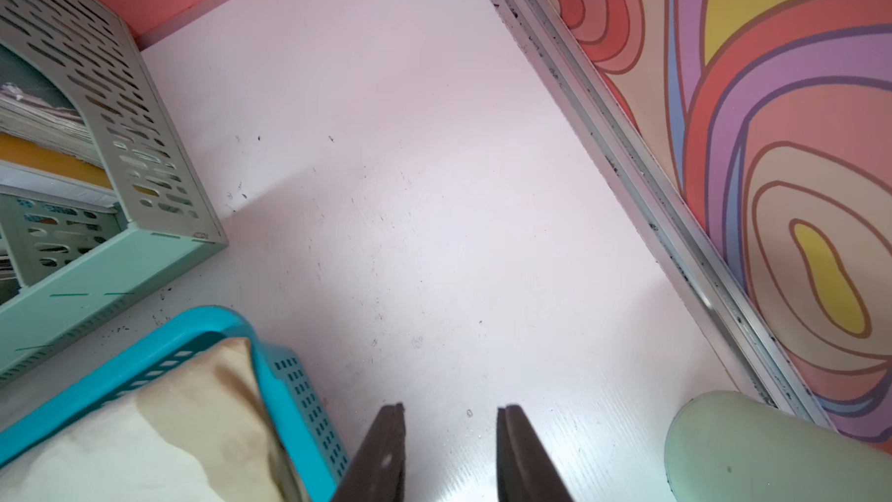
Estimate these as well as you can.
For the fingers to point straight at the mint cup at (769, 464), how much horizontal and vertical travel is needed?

188 millimetres to the right / 119 millimetres down.

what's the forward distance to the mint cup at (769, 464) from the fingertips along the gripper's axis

62 millimetres.

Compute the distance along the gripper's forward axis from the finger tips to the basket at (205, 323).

95 millimetres.

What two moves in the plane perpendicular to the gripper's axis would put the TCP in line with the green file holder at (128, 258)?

255 millimetres to the left / 37 millimetres down.

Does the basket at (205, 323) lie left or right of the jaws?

Left.

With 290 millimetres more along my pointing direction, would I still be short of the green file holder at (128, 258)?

No.

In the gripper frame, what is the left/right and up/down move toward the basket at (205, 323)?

158 millimetres to the left / 46 millimetres down.

